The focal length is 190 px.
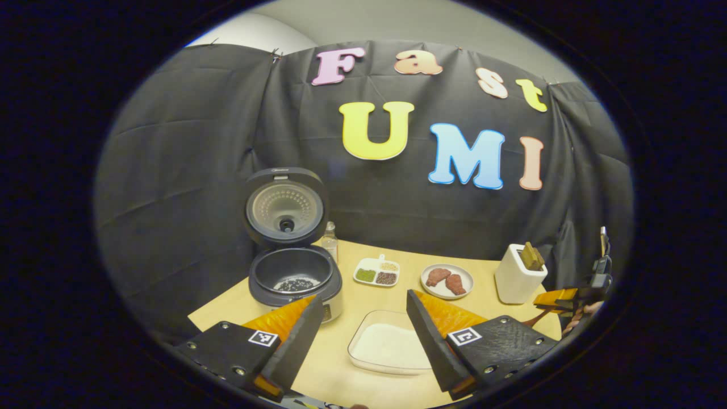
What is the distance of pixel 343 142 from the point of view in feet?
2.693

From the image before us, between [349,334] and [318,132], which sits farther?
[318,132]

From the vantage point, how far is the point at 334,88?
75.3 centimetres

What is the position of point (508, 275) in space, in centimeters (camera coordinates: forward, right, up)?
(46.8, 52.5, -27.2)

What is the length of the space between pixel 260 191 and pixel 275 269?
0.907 feet

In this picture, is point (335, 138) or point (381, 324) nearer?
point (381, 324)

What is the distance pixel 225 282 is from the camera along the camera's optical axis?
29.29 inches

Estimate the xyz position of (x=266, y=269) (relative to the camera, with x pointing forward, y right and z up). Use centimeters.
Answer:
(45.6, -29.3, -20.1)

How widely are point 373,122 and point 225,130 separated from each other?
2.671ft

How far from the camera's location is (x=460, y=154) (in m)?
0.720

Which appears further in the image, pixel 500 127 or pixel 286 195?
pixel 500 127

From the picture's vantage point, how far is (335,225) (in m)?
0.943

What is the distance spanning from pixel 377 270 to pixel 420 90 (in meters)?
0.963

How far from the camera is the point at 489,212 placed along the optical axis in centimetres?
75.3

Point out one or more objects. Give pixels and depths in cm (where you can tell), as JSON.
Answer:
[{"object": "small divided dish", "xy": [377, 271], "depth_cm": 68.1}, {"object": "holder", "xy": [515, 275]}, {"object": "rice tray", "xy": [389, 347]}, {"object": "cooker", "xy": [292, 273], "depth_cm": 52.7}]

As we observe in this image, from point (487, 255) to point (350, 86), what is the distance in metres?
1.257

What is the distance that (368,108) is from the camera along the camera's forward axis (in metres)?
0.751

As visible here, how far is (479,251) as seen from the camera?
811mm
